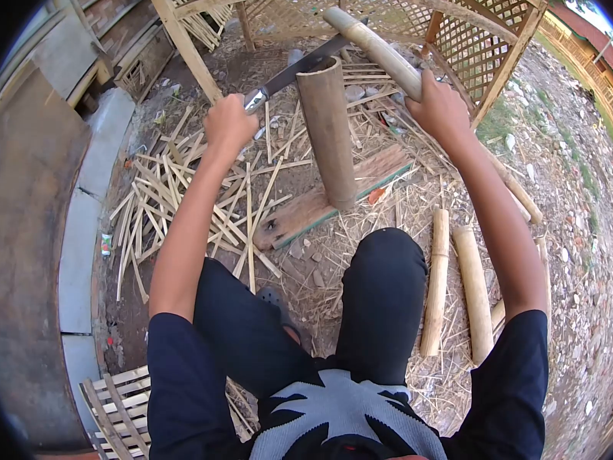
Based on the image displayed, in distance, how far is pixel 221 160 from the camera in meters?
0.314

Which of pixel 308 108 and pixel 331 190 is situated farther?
pixel 331 190

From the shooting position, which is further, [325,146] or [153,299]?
[325,146]

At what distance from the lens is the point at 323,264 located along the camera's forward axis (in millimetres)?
808

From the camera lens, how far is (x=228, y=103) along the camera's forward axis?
1.037 ft

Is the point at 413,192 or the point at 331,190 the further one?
the point at 413,192

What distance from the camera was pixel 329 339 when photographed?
71.9 cm

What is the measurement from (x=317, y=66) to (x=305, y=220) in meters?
0.525

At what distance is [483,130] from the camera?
0.927m

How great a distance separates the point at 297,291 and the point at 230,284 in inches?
16.80

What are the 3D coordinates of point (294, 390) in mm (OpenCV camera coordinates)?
(-28, 323, 397)

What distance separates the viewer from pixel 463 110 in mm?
247

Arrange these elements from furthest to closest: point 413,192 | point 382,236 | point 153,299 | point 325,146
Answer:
point 413,192
point 325,146
point 382,236
point 153,299

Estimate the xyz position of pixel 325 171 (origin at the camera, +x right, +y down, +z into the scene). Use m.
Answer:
(0.049, -0.159, 0.624)

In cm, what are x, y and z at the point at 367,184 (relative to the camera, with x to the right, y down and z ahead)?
(22.9, -17.3, 85.6)

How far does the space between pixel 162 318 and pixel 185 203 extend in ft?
0.512

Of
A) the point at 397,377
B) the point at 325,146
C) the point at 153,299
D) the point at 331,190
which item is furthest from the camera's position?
the point at 331,190

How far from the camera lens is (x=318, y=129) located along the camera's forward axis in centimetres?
47.4

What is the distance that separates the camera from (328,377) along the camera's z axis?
0.400m

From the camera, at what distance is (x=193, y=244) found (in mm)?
295

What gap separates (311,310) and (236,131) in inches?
24.37

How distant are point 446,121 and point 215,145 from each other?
0.326 meters

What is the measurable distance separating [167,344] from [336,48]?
55.5cm
